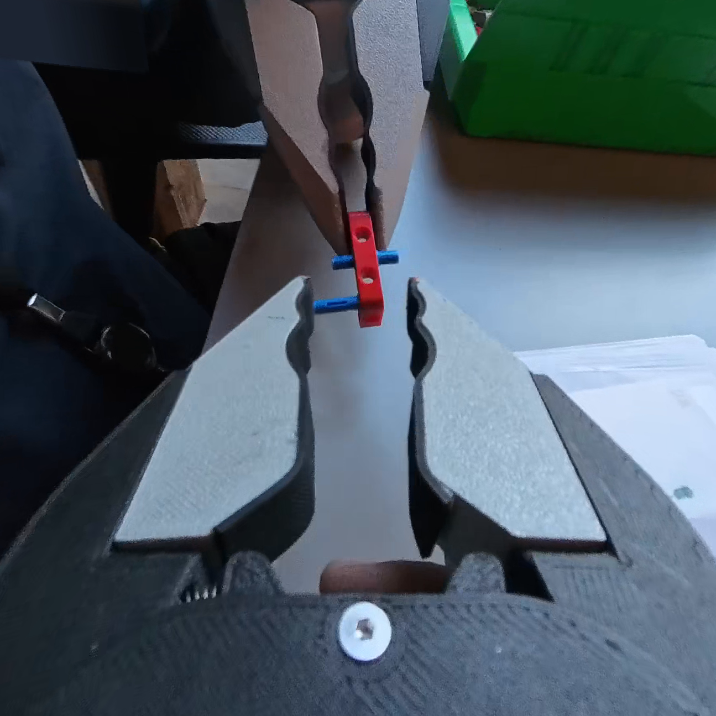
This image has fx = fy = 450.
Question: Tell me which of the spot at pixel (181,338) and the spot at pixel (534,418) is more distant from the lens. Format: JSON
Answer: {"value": "spot at pixel (181,338)"}

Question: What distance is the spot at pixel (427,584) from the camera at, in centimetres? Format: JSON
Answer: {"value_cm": 16.2}

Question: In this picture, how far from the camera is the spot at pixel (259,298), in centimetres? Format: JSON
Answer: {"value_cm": 21.1}

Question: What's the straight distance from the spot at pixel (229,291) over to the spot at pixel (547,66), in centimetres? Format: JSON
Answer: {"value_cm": 21.8}

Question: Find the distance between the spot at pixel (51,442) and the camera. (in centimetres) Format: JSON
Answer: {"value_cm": 19.8}

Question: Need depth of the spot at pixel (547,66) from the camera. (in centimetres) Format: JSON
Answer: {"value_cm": 24.0}

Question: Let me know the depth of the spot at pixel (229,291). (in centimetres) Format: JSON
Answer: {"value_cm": 21.0}

